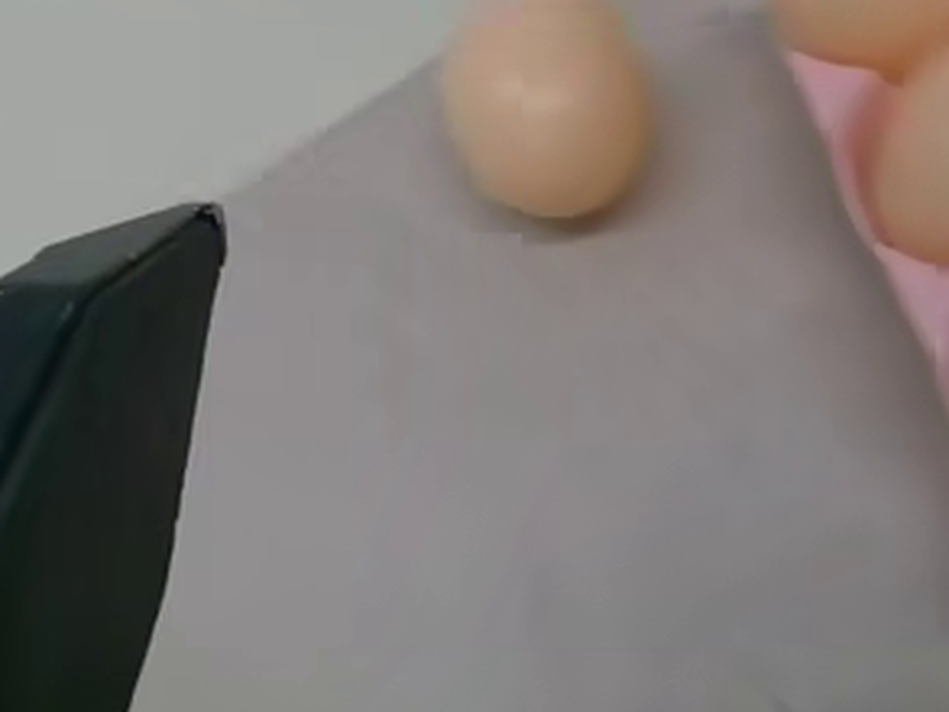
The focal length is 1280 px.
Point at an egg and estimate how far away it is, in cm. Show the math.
Pixel: (548, 95)
Endpoints: (450, 135), (643, 71)
Span in pixels = √((643 − 450)² + (135 − 71)²) = 203 px
Physical span ≈ 3.7 cm
Distance from the camera = focal length × physical span / span in pixels = 1280 × 3.7 / 203 = 23.3 cm
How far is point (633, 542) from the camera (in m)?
0.199
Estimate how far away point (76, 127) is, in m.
0.285
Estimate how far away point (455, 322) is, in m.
0.233
